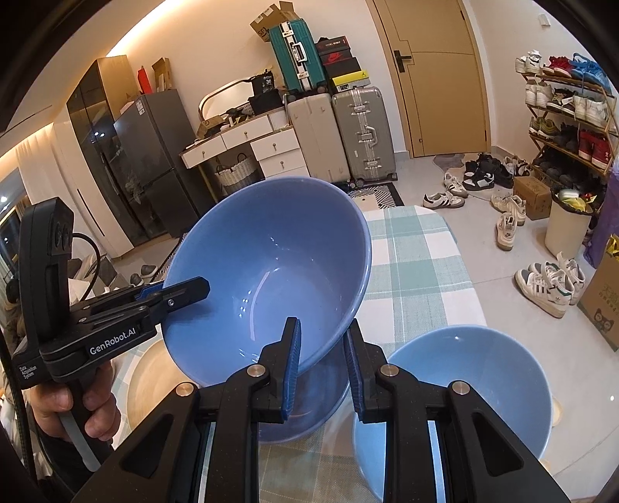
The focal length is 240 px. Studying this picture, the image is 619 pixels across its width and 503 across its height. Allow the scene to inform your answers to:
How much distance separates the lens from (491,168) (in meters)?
1.400

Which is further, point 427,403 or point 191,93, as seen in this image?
point 191,93

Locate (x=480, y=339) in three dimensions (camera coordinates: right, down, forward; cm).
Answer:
(16.2, 7.3, 19.5)

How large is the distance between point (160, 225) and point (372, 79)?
2849 millimetres

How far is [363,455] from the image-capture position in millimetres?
146

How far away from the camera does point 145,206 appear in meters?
2.194

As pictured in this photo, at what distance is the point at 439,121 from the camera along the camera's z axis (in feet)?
6.131

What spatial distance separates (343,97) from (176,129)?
5.435 ft

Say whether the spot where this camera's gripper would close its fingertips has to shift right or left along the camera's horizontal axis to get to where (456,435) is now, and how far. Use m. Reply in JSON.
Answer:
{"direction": "right", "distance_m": 0.039}

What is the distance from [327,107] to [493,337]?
182.2cm

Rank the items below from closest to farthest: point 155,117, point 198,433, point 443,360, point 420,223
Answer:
point 198,433
point 443,360
point 420,223
point 155,117

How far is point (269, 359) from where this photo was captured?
0.087m

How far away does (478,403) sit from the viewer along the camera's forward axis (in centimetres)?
5.3

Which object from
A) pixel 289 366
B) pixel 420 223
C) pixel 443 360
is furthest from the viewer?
pixel 420 223

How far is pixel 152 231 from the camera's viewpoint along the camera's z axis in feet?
8.032

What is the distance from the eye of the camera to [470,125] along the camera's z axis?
1817 millimetres

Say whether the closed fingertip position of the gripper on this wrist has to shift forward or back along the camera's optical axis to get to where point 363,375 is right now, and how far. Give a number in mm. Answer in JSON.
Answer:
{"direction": "back", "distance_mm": 53}

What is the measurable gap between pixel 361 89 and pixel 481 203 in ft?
3.954

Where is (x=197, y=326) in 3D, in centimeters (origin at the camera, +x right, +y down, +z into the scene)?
(-10.4, 4.9, 17.6)

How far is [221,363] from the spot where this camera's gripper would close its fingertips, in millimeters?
88

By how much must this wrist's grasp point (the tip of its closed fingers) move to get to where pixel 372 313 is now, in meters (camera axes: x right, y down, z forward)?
(0.080, 0.037, 0.238)

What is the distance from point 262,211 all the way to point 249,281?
2.72 inches

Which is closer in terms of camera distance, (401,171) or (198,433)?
(198,433)

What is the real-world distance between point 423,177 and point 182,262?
201.2cm

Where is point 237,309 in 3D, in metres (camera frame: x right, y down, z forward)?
(-0.080, 0.040, 0.215)

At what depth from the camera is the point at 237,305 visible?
0.710 feet

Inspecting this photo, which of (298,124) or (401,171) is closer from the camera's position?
(298,124)
